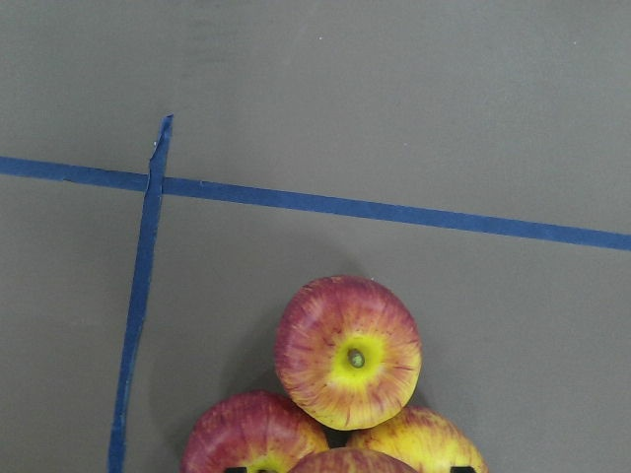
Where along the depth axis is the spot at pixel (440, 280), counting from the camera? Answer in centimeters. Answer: ~28.5 centimeters
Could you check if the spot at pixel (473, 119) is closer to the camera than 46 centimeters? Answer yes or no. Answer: Yes
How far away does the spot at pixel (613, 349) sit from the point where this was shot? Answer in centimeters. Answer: ~29.6 centimeters
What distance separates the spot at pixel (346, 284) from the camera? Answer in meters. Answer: ~0.228 meters
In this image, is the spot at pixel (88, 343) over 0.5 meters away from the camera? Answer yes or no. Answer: No
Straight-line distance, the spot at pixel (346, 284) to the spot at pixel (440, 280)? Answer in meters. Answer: ~0.079 meters
